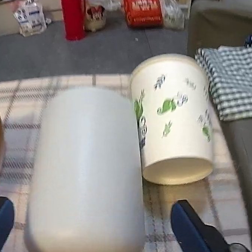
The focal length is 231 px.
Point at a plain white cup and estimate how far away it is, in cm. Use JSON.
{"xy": [86, 175], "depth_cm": 11.2}
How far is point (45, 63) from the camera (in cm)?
120.9
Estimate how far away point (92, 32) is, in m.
1.392
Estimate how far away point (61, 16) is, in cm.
152.3
